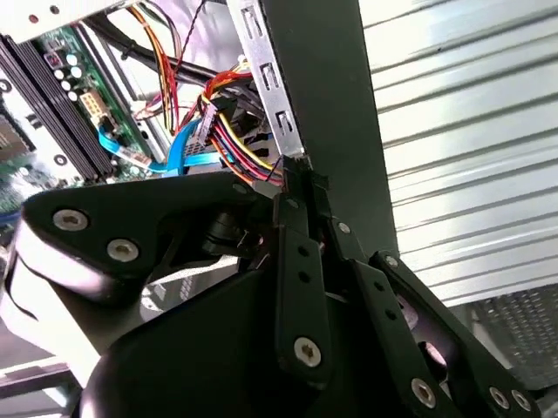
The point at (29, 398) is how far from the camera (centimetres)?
Approx. 54.6 cm.
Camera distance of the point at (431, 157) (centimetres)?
Approx. 37.0 cm.
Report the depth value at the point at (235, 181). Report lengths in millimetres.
Approx. 115 mm.
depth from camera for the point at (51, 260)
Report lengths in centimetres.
Approx. 6.4 cm.
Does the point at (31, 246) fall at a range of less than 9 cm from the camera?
Yes.
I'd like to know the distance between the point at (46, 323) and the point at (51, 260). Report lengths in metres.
Approx. 0.014 m.
